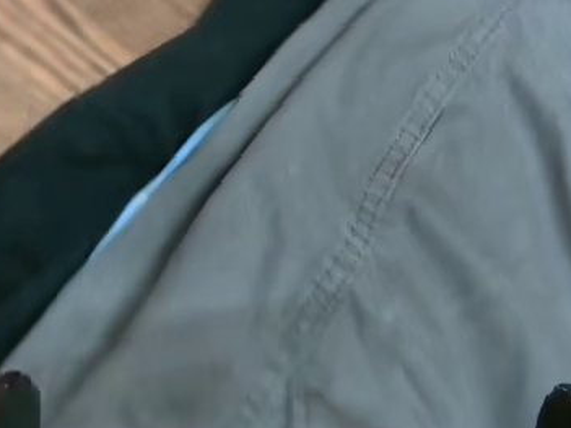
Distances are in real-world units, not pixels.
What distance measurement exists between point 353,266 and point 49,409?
117 mm

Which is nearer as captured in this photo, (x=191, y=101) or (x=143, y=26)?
(x=191, y=101)

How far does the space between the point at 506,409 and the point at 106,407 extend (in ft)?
0.498

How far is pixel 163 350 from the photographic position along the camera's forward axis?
0.186 metres

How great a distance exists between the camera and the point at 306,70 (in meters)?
0.217

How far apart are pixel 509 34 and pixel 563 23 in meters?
0.028

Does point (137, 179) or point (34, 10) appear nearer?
point (137, 179)

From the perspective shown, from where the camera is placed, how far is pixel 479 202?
0.206 metres

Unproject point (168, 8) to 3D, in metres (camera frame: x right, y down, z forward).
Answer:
(-0.054, -0.095, 0.245)

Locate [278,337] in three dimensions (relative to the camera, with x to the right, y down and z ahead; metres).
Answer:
(-0.002, 0.045, 0.192)

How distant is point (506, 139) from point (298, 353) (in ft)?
0.394

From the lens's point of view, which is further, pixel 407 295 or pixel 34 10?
pixel 34 10

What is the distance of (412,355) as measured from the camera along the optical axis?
20.0 cm

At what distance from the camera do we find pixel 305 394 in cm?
19.1

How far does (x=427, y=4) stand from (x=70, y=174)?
16.1 centimetres

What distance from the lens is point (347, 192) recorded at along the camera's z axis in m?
0.199

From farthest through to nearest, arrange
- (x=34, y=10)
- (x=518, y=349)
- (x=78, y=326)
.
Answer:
(x=34, y=10) > (x=518, y=349) > (x=78, y=326)

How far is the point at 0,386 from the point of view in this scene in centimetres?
8.5

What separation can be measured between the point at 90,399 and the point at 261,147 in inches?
4.21

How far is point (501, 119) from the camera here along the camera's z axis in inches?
8.50

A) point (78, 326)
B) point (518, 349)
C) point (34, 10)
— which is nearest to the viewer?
point (78, 326)

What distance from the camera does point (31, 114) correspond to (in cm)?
22.7

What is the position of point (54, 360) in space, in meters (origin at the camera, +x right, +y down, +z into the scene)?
(-0.080, 0.051, 0.184)
